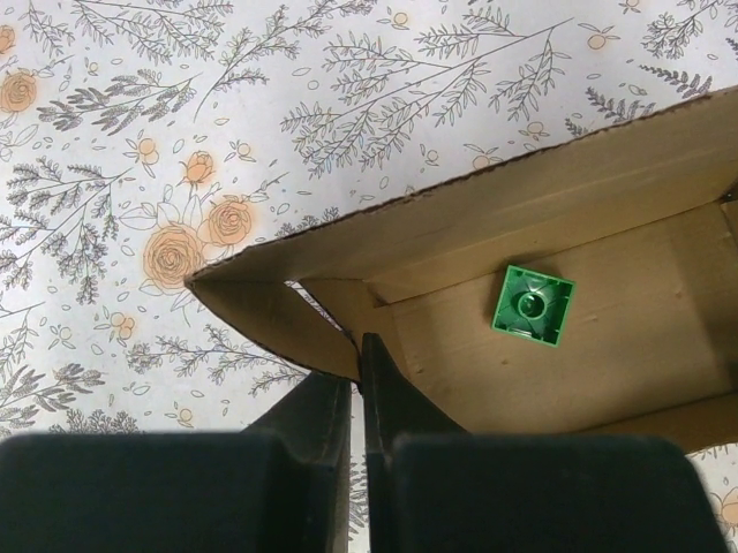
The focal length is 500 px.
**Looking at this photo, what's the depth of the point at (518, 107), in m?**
0.268 m

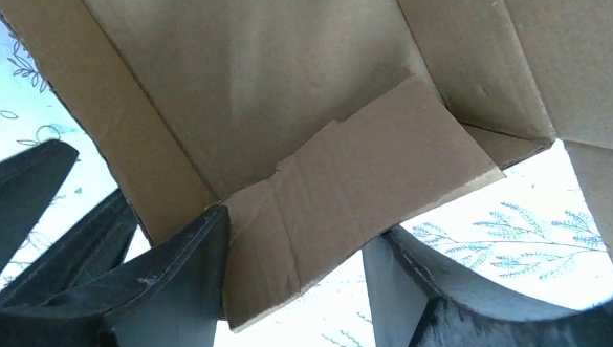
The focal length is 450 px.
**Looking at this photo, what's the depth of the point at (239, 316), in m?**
0.136 m

